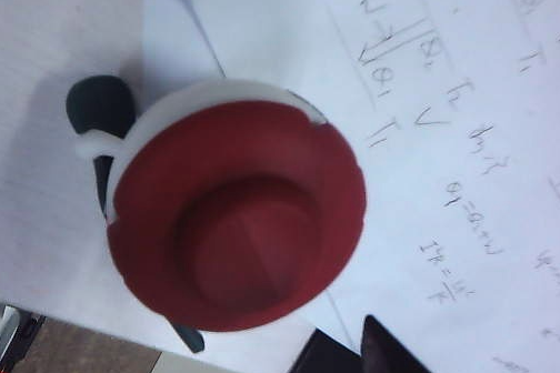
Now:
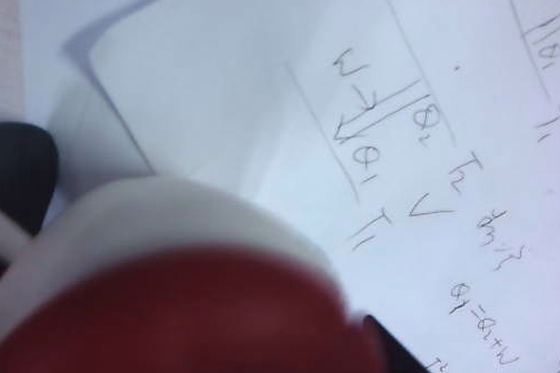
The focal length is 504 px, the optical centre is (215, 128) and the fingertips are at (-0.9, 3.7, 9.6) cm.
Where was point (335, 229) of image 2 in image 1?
[356, 130]
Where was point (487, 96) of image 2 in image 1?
[479, 33]
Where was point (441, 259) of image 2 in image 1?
[439, 160]
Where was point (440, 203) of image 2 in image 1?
[439, 116]
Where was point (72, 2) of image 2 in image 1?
out of view
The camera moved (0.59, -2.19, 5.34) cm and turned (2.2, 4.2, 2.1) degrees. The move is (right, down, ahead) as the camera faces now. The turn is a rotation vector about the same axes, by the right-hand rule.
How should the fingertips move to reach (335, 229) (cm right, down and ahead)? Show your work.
In image 1: (356, 130)
Lens distortion: small
Without the rotation = (356, 130) rotated by (-2.2, -4.2, -2.1) degrees = (317, 145)
Parallax in y = 145 − 229 = -84 px
Pixels from centre = 145 − 128 = 17 px
Depth = (focal length × move down − pixels from centre × move ahead) / parallax = (504 × (-2.19) − 17 × 5.34) / (-84) = (-1103.76 − 90.78) / (-84) = -1194.54 / (-84) = 14.2 cm
Right of the camera = (x − centre x) × depth / focal length = (335 − 215) × 14.2 / 504 = 3.4 cm
Down from the camera = (y − centre y) × depth / focal length = (229 − 128) × 14.2 / 504 = 2.8 cm
From the fingertips = (right, down, depth) − fingertips = (3.4, 2.8, 14.2) − (-0.9, 3.7, 9.6) = (4.3, -0.9, 4.6) cm
Is that point where the fingertips would close? no
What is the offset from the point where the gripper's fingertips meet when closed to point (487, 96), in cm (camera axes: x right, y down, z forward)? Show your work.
In image 1: (479, 33)
Lens distortion: small
Without the rotation = (479, 33) rotated by (-2.2, -4.2, -2.1) degrees = (429, 47)
Parallax in x = 429 − 487 = -58 px
Pixels from centre = 429 − 215 = 214 px
Depth = (focal length × move right − pixels from centre × move ahead) / parallax = (504 × 0.59 − 214 × 5.34) / (-58) = (297.36 − 1142.76) / (-58) = -845.4 / (-58) = 14.6 cm
Right of the camera = (x − centre x) × depth / focal length = (487 − 215) × 14.6 / 504 = 7.9 cm
Down from the camera = (y − centre y) × depth / focal length = (96 − 128) × 14.6 / 504 = -0.9 cm
From the fingertips = (right, down, depth) − fingertips = (7.9, -0.9, 14.6) − (-0.9, 3.7, 9.6) = (8.8, -4.6, 5.0) cm
Is that point where the fingertips would close? no
